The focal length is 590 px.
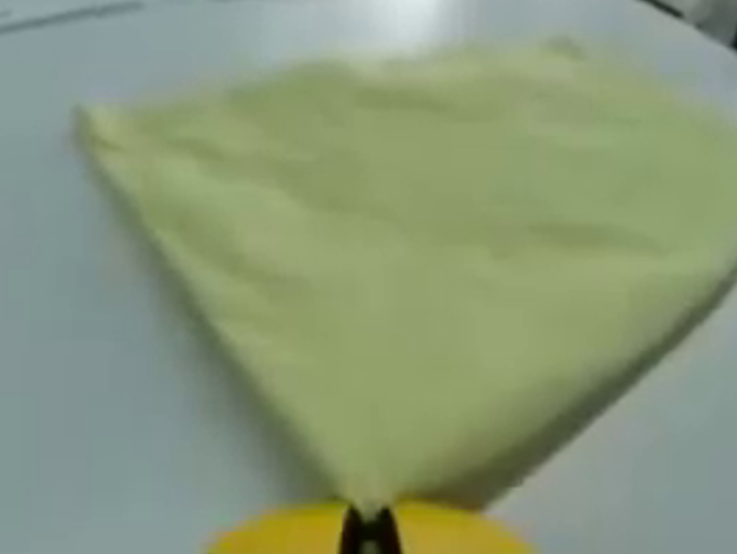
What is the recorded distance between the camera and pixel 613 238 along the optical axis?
8.42 inches

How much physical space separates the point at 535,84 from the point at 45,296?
0.28 meters

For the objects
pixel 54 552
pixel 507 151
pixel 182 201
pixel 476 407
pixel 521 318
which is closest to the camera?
pixel 54 552

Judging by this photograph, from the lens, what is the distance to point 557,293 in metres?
0.18

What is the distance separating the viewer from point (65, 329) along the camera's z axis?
15.4 cm

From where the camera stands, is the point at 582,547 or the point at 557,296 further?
the point at 557,296

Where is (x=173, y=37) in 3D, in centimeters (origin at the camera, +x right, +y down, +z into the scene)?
(-11.5, -14.1, 31.6)

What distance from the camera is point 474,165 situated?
0.790 feet

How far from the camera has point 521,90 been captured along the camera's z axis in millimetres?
314

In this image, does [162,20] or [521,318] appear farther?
[162,20]

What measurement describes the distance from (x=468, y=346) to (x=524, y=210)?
77mm

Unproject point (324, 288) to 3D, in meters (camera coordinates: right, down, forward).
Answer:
(-0.013, 0.003, 0.173)

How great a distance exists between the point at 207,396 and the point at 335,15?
312mm

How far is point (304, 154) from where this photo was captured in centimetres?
23.1

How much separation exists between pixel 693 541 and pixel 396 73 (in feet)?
0.85

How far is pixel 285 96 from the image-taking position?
26.6cm

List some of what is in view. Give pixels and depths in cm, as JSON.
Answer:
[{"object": "yellow garment", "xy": [440, 238], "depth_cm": 19.8}]

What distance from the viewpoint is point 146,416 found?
139mm
